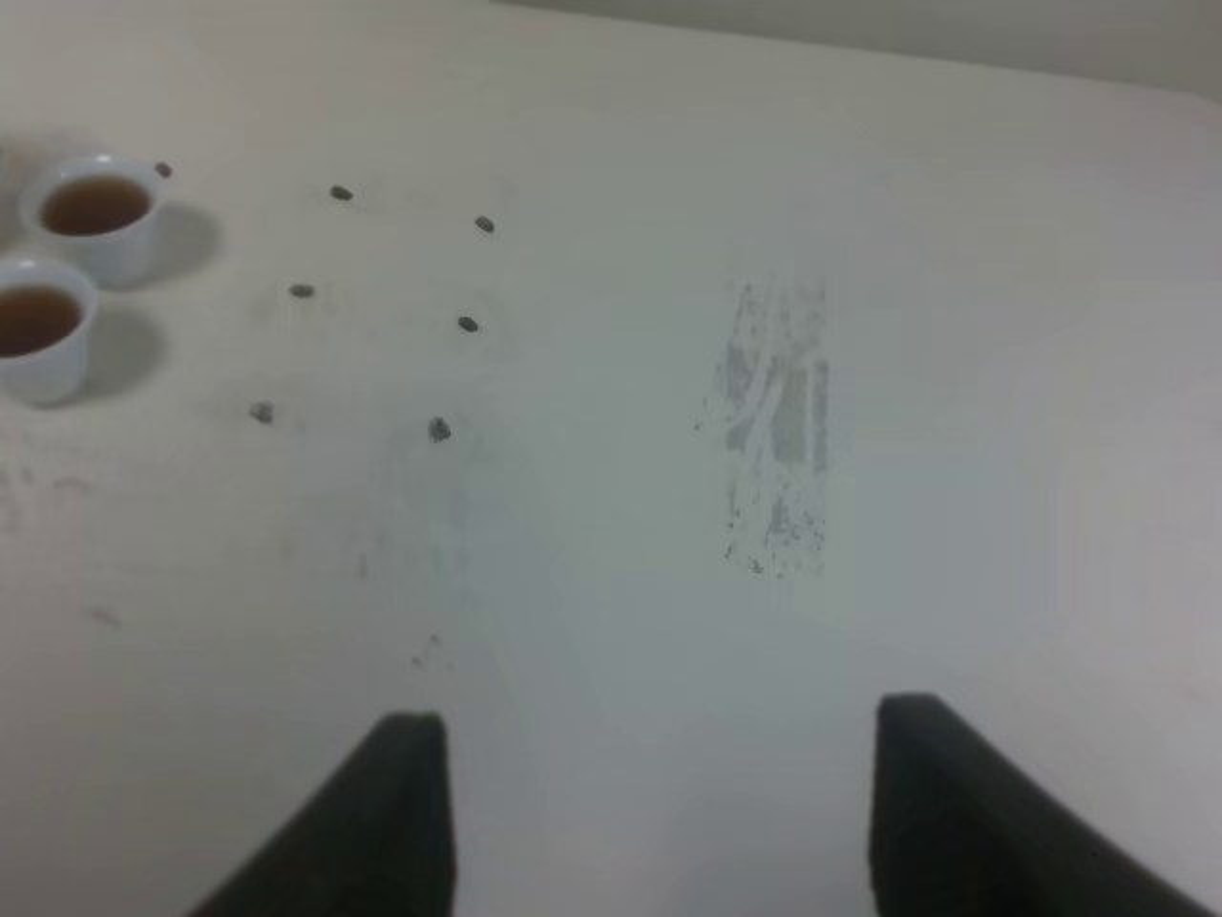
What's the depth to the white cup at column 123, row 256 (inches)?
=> about 19.7 inches
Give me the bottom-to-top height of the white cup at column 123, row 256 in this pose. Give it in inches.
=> about 1.2 inches
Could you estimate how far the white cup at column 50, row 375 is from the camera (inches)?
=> about 17.9 inches
